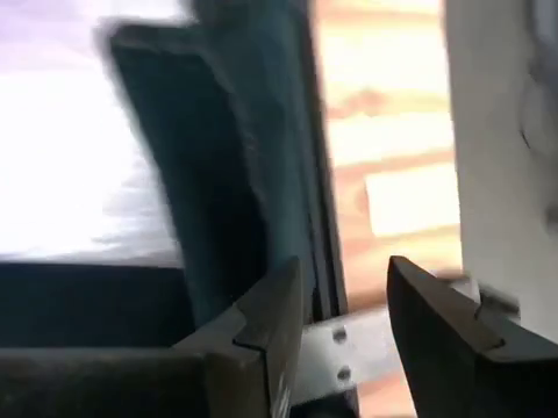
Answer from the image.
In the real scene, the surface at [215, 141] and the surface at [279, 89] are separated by 5.6 cm, point to point.
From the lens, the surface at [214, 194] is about 25.4 cm away.
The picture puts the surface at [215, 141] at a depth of 25.3 cm.
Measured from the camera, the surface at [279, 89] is 25.8 cm away.
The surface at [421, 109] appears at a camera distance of 29.0 cm.
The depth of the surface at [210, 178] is 25.3 cm.
